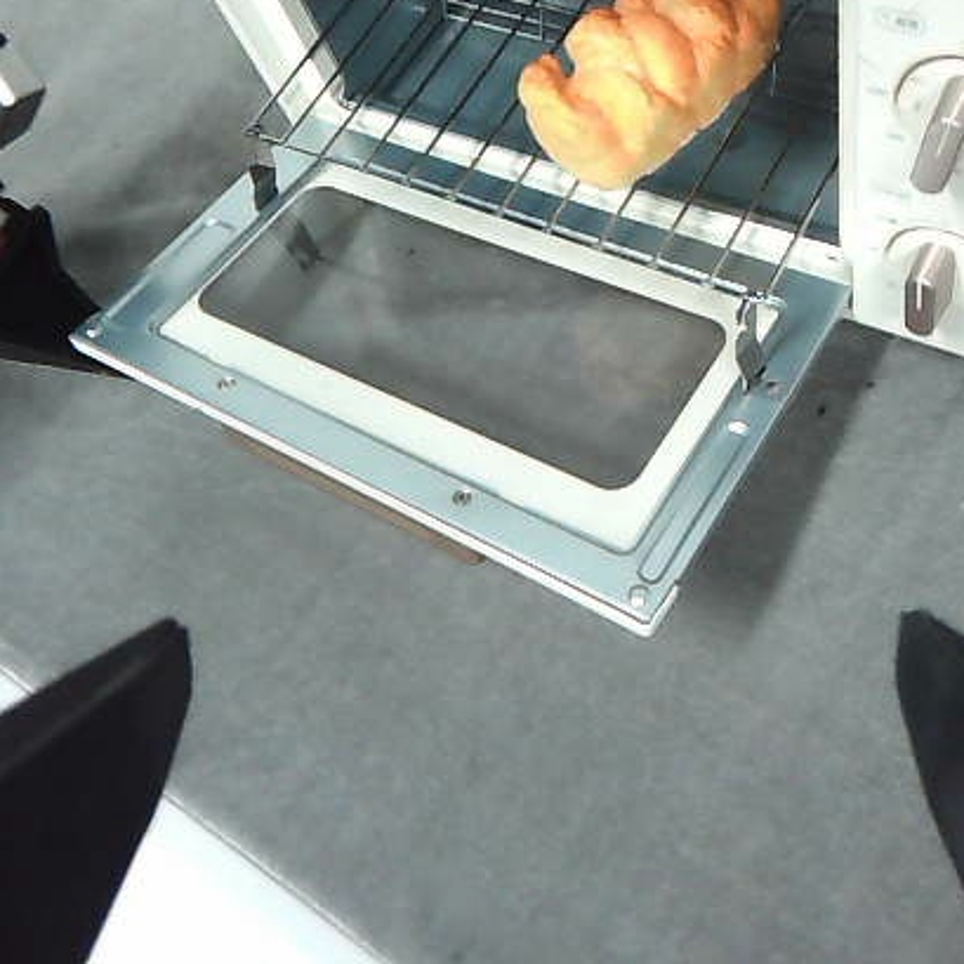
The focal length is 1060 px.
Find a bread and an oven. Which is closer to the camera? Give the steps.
Bread: pixel (661, 57), depth ≈ 37.1 cm
Oven: pixel (547, 364), depth ≈ 47.9 cm
Compare the depths: 37.1 < 47.9
Answer: bread
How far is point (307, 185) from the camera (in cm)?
53.1
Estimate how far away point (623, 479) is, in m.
0.441
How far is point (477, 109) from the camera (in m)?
0.499
